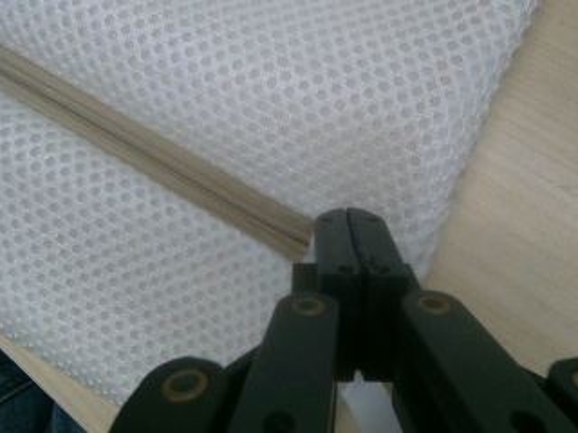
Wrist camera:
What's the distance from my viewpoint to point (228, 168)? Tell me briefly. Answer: Roughly 105 millimeters.
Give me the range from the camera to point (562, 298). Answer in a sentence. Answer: The depth is 99 millimeters.
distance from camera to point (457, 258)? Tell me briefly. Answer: Around 106 millimeters.
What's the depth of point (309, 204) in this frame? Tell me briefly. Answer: 99 millimeters, roughly.
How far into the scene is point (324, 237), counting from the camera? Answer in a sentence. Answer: That's 81 millimeters.
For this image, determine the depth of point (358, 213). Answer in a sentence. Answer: It's roughly 89 millimeters from the lens.
